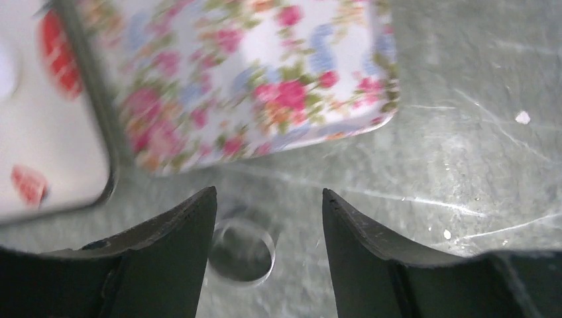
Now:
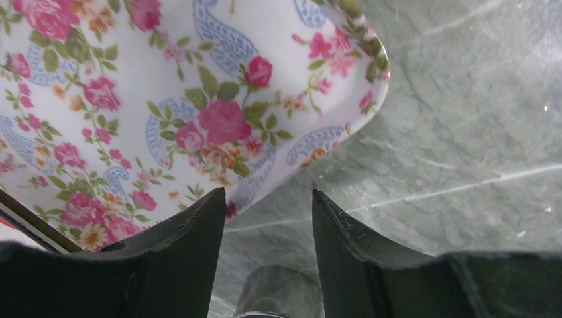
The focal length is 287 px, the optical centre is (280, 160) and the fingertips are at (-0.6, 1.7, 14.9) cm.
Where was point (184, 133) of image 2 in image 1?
[263, 89]
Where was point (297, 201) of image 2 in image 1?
[300, 167]
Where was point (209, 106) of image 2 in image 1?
[290, 83]
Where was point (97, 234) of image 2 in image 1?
[141, 125]
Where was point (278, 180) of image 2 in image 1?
[306, 143]
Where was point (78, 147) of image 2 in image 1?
[182, 59]
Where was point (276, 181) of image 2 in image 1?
[304, 143]
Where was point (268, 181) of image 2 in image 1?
[296, 141]
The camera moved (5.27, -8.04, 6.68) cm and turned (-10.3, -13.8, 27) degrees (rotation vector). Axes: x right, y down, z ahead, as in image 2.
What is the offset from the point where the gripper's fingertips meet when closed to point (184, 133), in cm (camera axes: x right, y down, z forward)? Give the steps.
In image 1: (263, 89)
Lens distortion: small
Without the rotation = (263, 89) rotated by (10.3, 13.8, -27) degrees = (286, 33)
Disparity in x = 286 - 184 = 102 px
Pixels from centre = 286 - 280 = 6 px
Depth = (focal length * move right - pixels from centre * move ahead) / disparity = (287 * 5.27 - 6 * 6.68) / 102 = (1512.49 - 40.08) / 102 = 1472.41 / 102 = 14.4 cm
Right of the camera = (x - centre x) * depth / focal length = (184 - 280) * 14.4 / 287 = -4.8 cm
Down from the camera = (y - centre y) * depth / focal length = (133 - 160) * 14.4 / 287 = -1.4 cm
Offset = (right, down, depth) - fingertips = (-4.8, -1.4, 14.4) - (-0.6, 1.7, 14.9) = (-4.2, -3.1, -0.5) cm
Between the fingers? no
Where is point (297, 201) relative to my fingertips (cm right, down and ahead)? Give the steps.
In image 1: (300, 167)
Lens distortion: small
Without the rotation = (300, 167) rotated by (10.3, 13.8, -27) degrees = (359, 89)
Disparity in y = 89 - 201 = -112 px
Pixels from centre = 89 - 160 = -71 px
Depth = (focal length * move down - pixels from centre * move ahead) / disparity = (287 * (-8.04) - (-71) * 6.68) / (-112) = (-2307.48 - (-474.28)) / (-112) = -1833.2 / (-112) = 16.4 cm
Right of the camera = (x - centre x) * depth / focal length = (297 - 280) * 16.4 / 287 = 1.0 cm
Down from the camera = (y - centre y) * depth / focal length = (201 - 160) * 16.4 / 287 = 2.3 cm
Offset = (right, down, depth) - fingertips = (1.0, 2.3, 16.4) - (-0.6, 1.7, 14.9) = (1.6, 0.6, 1.5) cm
Between the fingers? maybe
